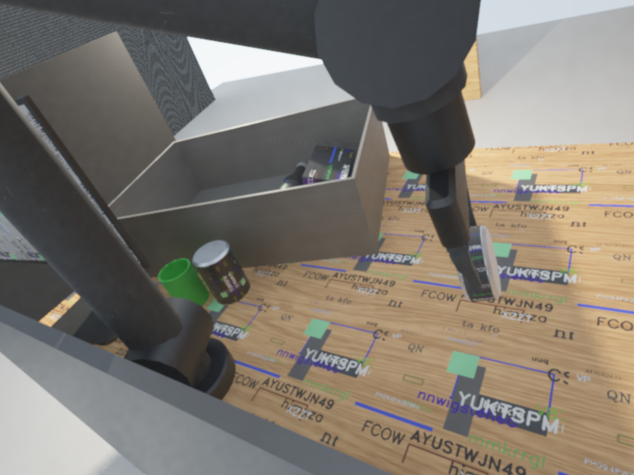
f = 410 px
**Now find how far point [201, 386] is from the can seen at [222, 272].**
211 millimeters.

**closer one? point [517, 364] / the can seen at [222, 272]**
Point [517, 364].

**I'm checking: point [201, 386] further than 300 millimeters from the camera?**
Yep.

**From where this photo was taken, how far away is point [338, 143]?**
1089 millimeters.

